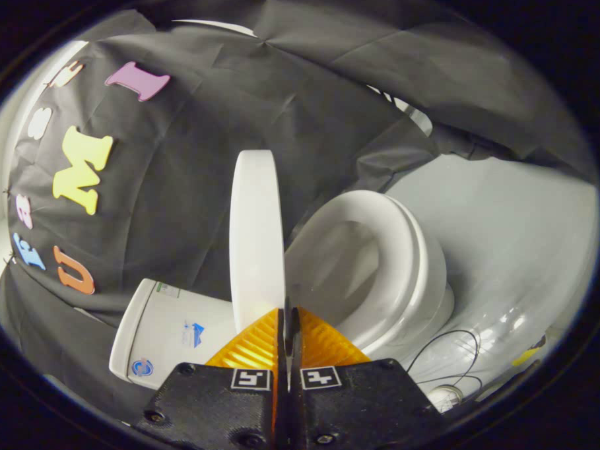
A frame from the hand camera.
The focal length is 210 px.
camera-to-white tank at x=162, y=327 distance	0.353 m
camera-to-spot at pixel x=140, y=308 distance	0.361 m
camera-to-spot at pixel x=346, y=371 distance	0.064 m
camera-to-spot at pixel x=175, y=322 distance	0.393 m
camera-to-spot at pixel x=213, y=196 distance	0.867 m
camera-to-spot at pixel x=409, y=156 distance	0.832 m
